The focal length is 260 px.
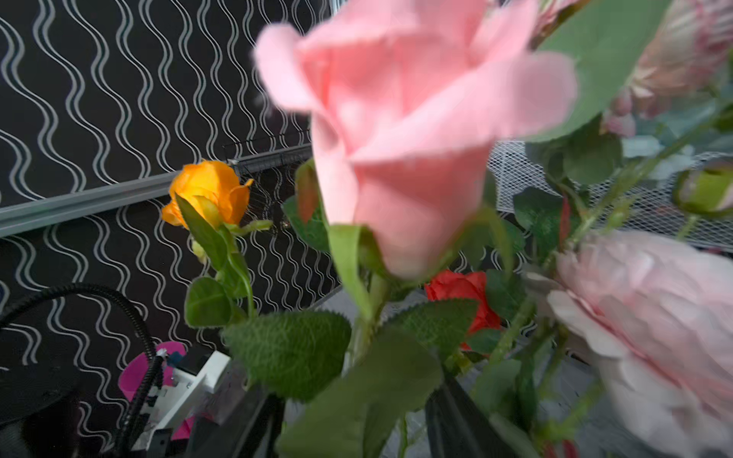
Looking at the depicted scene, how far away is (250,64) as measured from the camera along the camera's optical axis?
0.524m

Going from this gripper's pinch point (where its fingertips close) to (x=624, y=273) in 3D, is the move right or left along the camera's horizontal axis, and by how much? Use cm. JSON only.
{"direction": "right", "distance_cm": 10.7}

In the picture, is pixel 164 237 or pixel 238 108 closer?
pixel 164 237

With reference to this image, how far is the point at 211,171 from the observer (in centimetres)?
21.4

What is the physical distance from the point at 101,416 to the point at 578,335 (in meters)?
0.721

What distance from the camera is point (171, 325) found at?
20.57 inches

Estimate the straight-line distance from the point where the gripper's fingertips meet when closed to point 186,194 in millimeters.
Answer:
186

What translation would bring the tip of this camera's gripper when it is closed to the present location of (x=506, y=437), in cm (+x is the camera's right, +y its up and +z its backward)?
(6.8, -3.7, -1.8)

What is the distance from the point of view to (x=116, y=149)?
407 mm

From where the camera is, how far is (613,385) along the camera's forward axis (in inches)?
3.65

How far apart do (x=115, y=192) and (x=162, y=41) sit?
24.2cm

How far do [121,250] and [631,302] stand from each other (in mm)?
606

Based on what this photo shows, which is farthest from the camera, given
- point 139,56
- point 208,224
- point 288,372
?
point 139,56

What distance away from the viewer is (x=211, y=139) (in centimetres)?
50.3

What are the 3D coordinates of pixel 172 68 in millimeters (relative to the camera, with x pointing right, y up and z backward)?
(-306, 245, -435)

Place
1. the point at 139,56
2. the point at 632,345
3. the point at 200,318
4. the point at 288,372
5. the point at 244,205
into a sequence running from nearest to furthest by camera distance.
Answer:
the point at 288,372 → the point at 632,345 → the point at 200,318 → the point at 244,205 → the point at 139,56

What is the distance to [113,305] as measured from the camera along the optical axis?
1.466 ft

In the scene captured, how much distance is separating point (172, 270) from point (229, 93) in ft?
1.128

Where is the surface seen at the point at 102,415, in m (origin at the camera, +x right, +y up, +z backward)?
(-0.458, -0.330, -0.468)

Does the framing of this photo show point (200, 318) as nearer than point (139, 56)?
Yes

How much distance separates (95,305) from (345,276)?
1.860ft

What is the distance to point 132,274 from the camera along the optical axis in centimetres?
45.6

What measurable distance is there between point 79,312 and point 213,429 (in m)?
0.387

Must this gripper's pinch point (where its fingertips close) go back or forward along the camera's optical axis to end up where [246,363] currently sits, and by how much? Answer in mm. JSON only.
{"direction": "back", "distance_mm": 25}

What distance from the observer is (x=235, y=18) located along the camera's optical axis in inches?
19.20

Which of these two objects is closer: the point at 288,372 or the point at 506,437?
the point at 288,372

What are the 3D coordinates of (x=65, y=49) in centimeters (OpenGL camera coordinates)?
(-39.2, 22.1, -34.8)
